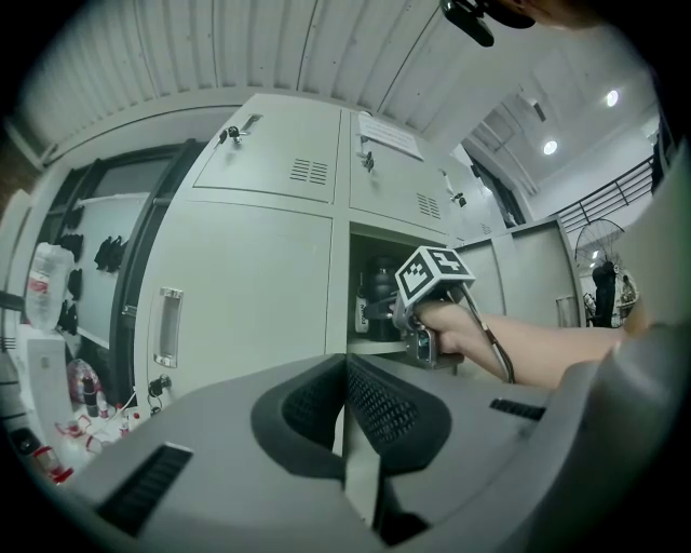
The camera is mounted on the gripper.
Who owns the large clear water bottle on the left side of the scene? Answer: The photo can't tell us who owns that bottle.
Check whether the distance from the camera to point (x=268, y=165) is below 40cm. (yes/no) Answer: Yes.
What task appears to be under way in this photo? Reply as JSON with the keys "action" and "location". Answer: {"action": "reaching in to handle a dark container", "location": "open locker compartment"}
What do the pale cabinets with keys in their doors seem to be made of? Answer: Painted metal
